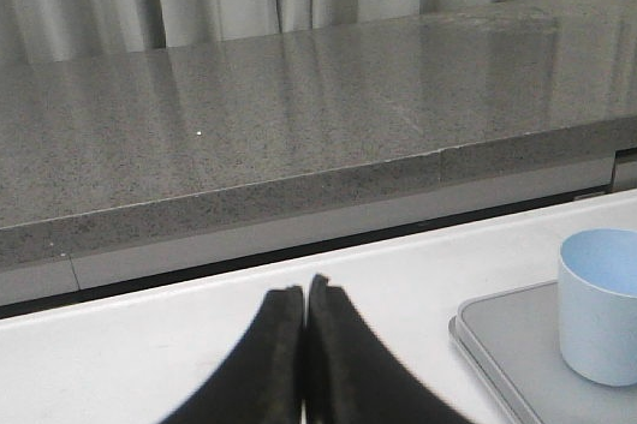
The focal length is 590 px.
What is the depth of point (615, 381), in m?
0.384
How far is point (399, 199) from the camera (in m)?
0.622
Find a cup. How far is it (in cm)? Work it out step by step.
Location: (621, 282)
Edges: (622, 230), (622, 384)
Size in pixels = 384 - 230 = 154 px
True size ≈ 10.0 cm
Depth = focal length · true size / size in pixels = 590 · 10.0 / 154 = 38.3 cm
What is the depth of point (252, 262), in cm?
61.3
